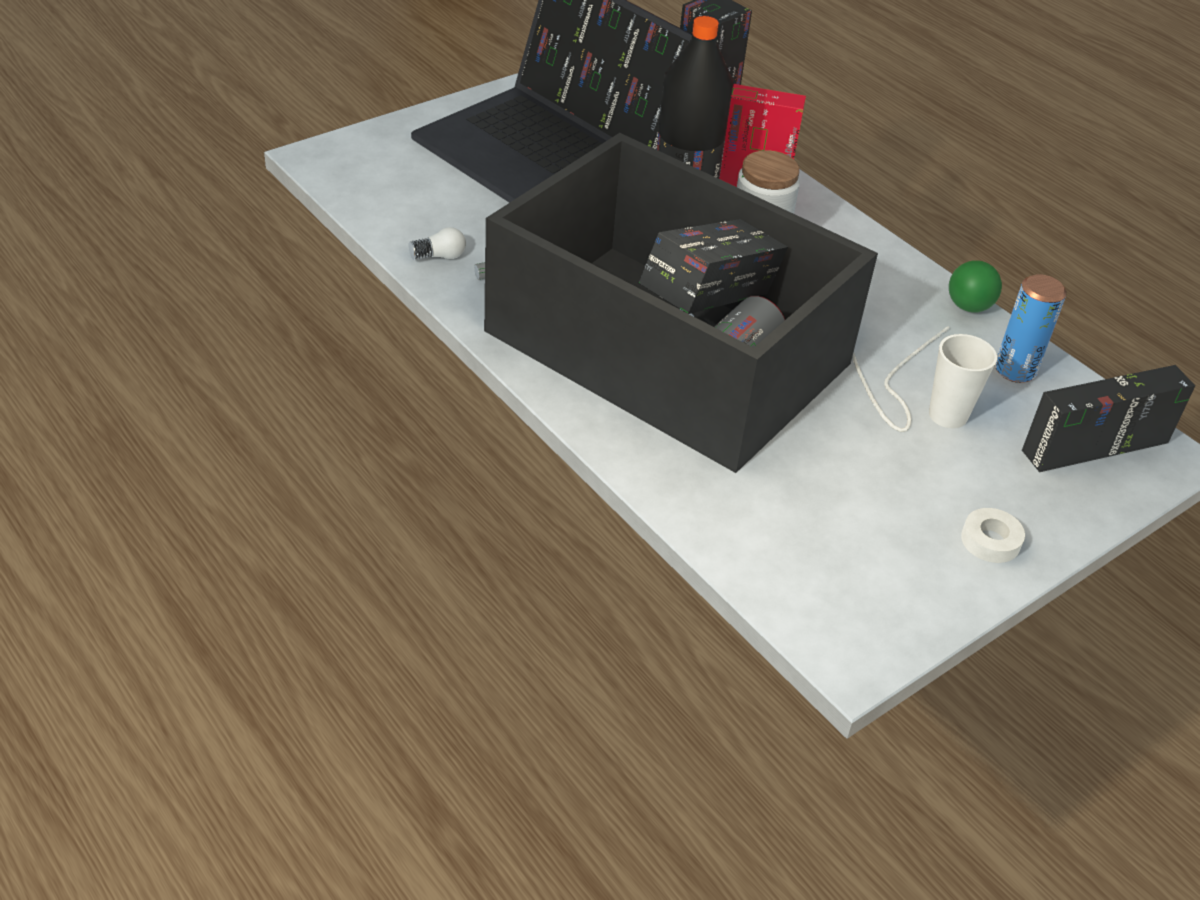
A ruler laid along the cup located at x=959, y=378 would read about 0.11 meters.
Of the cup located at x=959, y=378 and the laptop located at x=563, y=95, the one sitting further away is the laptop.
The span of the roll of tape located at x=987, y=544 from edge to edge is 0.06 meters.
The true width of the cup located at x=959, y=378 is 0.06 meters.
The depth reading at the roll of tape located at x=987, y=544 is 1.54 meters.
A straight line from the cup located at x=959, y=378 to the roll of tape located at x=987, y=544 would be 0.21 meters long.
